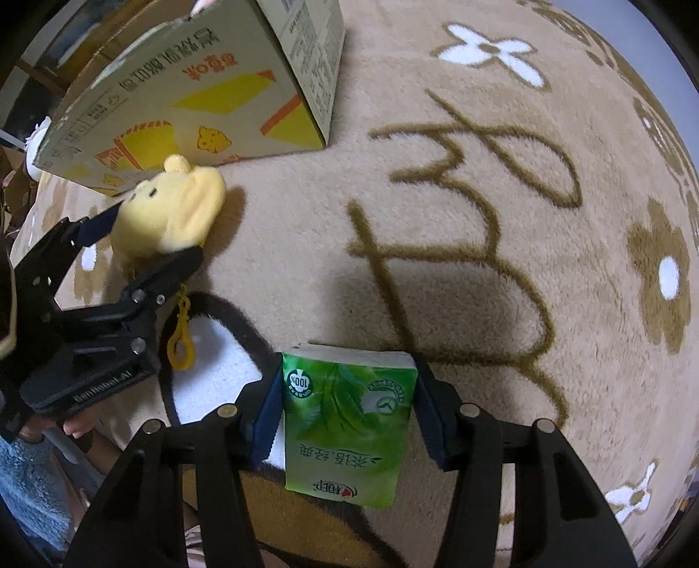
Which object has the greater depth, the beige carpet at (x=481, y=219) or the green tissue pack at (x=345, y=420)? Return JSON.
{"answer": "beige carpet"}
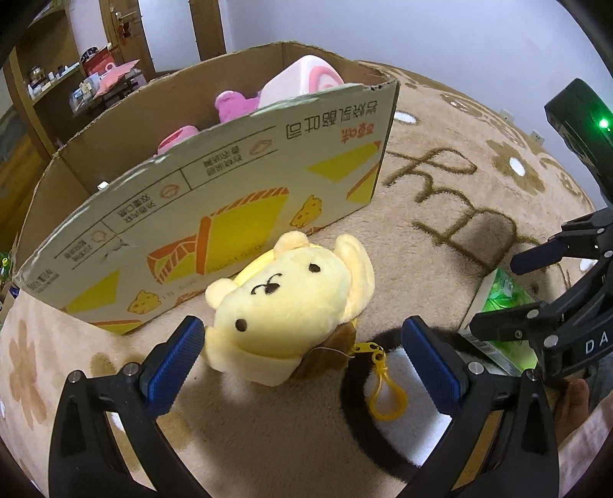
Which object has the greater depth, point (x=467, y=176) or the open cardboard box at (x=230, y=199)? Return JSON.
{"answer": "point (x=467, y=176)"}
